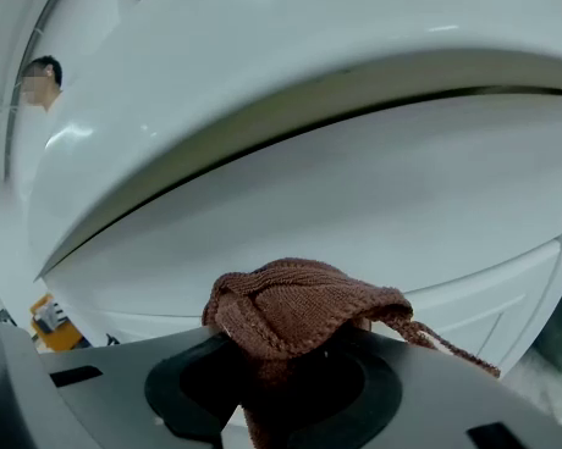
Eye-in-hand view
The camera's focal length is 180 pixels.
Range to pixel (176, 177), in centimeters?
7.2 centimeters
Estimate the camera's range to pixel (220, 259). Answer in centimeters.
9.5 centimeters
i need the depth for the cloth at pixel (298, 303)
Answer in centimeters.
7.6 centimeters
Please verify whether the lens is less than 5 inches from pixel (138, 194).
Yes
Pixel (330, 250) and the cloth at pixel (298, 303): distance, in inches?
1.1 inches
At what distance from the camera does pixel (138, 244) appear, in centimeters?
10.3 centimeters
